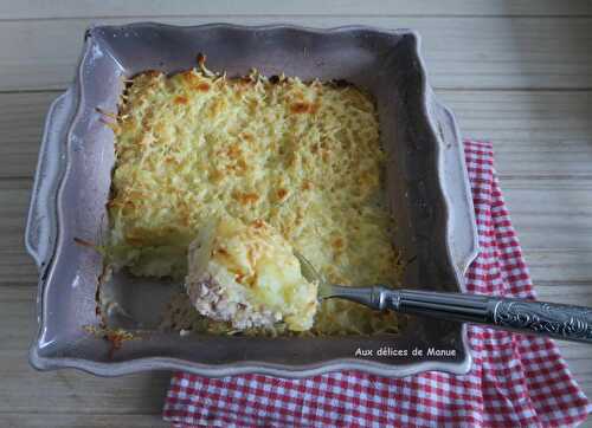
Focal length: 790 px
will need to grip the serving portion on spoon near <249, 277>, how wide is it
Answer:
Approximately 0.08 meters
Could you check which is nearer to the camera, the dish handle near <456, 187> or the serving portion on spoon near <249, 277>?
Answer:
The serving portion on spoon
